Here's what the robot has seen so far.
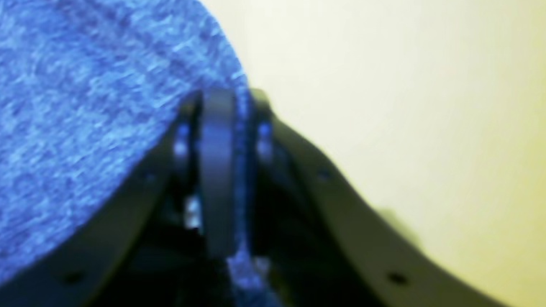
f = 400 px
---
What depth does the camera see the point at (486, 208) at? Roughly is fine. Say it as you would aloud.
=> one hundred twenty-two millimetres
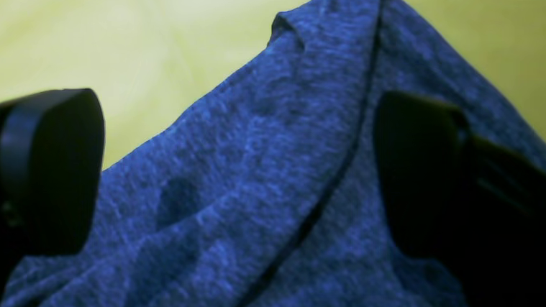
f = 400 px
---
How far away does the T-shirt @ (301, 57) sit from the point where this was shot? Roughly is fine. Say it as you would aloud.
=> one hundred fifty millimetres
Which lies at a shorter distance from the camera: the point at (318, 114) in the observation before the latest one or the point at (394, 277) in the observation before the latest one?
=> the point at (394, 277) in the observation before the latest one
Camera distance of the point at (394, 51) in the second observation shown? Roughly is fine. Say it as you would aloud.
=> one hundred fifty-seven millimetres
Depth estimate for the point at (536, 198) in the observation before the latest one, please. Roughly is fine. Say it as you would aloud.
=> one hundred twenty-one millimetres
